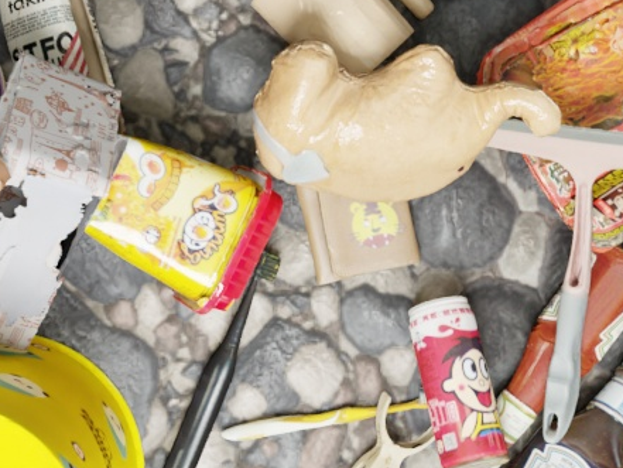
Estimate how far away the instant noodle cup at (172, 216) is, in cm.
97.3
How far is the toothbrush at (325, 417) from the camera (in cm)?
104.2
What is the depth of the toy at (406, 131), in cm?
97.1
